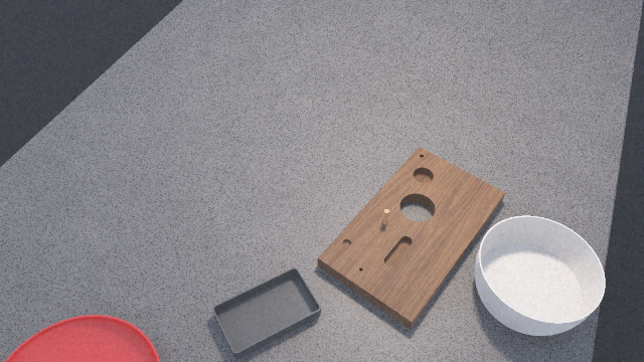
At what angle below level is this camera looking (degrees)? 51
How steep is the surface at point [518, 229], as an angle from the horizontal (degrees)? 83
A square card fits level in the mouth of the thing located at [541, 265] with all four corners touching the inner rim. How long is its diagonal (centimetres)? 12.2
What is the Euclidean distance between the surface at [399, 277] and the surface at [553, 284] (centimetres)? 16.9
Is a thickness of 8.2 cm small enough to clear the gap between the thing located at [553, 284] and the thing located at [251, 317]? yes
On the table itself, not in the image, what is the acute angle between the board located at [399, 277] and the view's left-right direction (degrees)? 52
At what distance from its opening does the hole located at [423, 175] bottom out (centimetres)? 1.1
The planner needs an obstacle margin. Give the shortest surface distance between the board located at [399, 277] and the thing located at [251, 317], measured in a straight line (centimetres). 2.4
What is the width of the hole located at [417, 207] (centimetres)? 4.1
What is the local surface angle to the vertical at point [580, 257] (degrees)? 7
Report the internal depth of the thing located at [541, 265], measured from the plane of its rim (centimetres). 4.2
